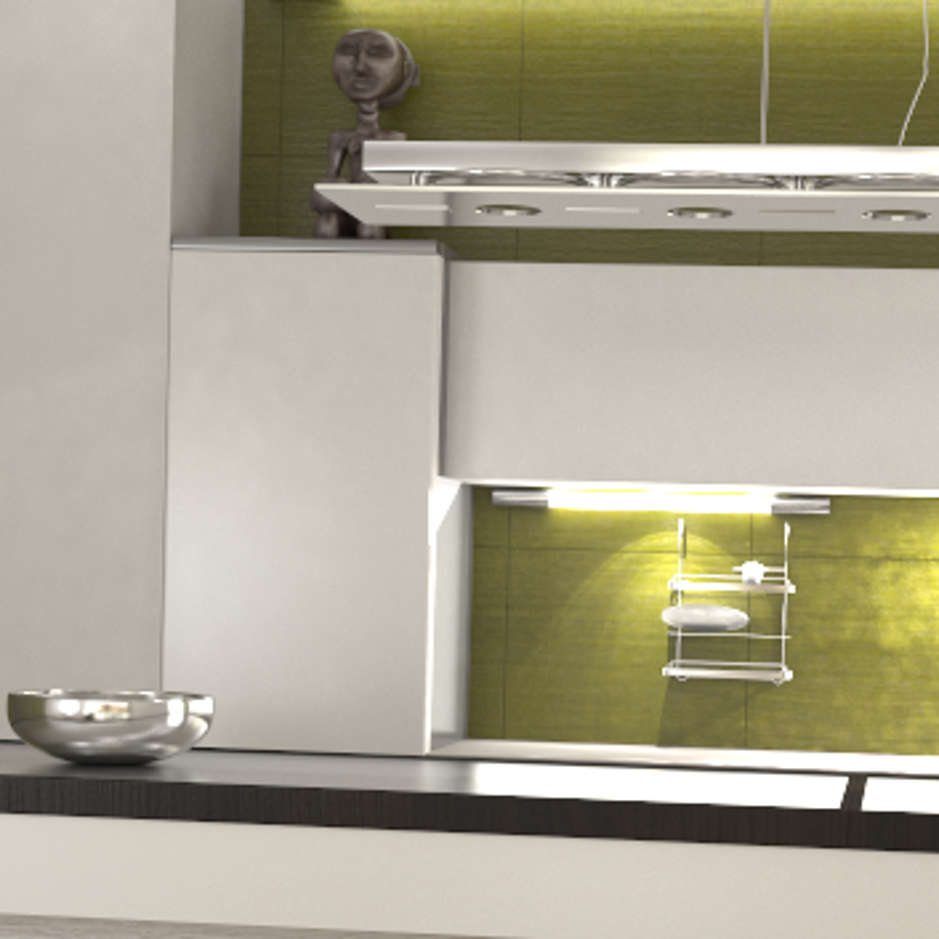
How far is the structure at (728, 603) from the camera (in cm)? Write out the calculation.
Endpoints: (682, 518), (682, 682)
Real size ≈ 34.4 cm
Apparent size = 682 - 518 = 164 px
Focal length ≈ 2360 px
Depth = focal length · real size / apparent size = 2360 · 34.4 / 164 = 495.0 cm
